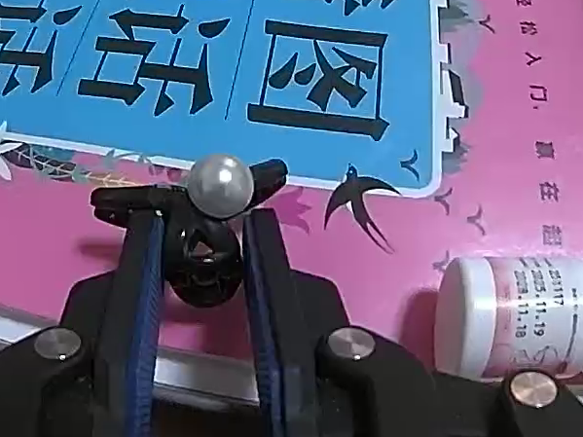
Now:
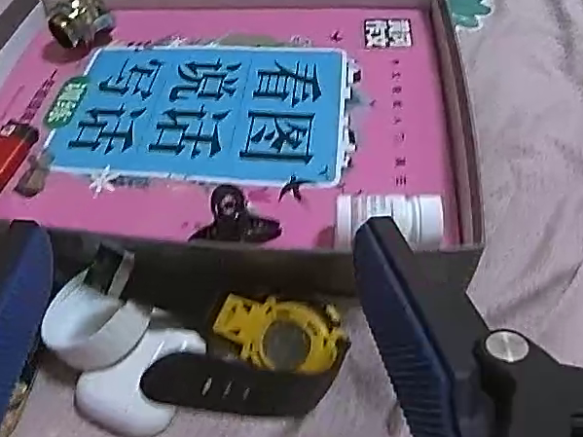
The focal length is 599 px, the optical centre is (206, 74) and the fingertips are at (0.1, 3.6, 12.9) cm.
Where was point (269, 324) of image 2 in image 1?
out of view
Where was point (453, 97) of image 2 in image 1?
out of view
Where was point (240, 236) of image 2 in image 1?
[253, 310]
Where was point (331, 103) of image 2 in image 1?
[415, 15]
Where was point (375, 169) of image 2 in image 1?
[502, 163]
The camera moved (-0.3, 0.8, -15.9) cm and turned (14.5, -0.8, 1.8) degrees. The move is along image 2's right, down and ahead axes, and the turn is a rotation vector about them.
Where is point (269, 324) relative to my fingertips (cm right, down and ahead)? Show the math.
Same point in image 1: out of view, so can't triangulate
Depth ≈ 23.5 cm
Right of the camera ≈ 2.6 cm
Down from the camera ≈ 10.5 cm
From the fingertips = (right, down, depth) − fingertips = (2.6, 10.5, 23.5) − (0.1, 3.6, 12.9) = (2.5, 6.9, 10.6) cm
Is that point where the fingertips would close? no
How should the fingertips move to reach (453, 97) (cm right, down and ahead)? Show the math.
Same point in image 1: out of view, so can't triangulate
Depth ≈ 30.9 cm
Right of the camera ≈ 13.5 cm
Down from the camera ≈ 1.3 cm
From the fingertips = (right, down, depth) − fingertips = (13.5, 1.3, 30.9) − (0.1, 3.6, 12.9) = (13.4, -2.3, 18.0) cm
Is that point where the fingertips would close? no
